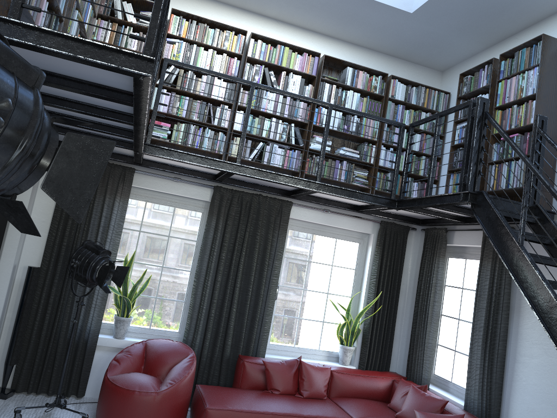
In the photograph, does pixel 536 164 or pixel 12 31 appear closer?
pixel 12 31

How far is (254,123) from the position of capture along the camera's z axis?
5377 mm

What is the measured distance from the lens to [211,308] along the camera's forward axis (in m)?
5.21

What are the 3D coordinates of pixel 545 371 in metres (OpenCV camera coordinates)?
(2.23, 1.51, 4.01)

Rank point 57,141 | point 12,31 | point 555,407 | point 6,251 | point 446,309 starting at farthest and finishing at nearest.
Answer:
point 446,309, point 6,251, point 555,407, point 12,31, point 57,141

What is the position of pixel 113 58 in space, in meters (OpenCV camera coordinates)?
(-0.75, -0.60, 2.21)

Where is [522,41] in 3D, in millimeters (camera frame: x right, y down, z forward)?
(2585, -1567, 5106)

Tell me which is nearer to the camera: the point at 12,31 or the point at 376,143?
the point at 12,31

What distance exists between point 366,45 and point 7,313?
199 inches

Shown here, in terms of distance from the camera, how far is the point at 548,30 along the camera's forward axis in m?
4.79

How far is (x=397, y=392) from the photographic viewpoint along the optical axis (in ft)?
16.6

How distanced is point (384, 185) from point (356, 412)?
98.9 inches

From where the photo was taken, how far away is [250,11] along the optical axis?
5763mm

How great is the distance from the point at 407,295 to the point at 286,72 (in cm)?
313

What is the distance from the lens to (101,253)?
4.31 metres

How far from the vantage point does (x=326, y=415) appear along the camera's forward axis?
453 cm

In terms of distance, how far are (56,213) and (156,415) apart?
7.27 ft

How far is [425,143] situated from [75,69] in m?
4.51

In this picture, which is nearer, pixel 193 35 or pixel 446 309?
pixel 193 35

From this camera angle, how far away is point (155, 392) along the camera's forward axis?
420 cm

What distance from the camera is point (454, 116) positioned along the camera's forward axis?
5496 mm

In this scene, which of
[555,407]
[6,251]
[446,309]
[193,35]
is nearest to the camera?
[555,407]

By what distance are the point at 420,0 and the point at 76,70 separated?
3.80m
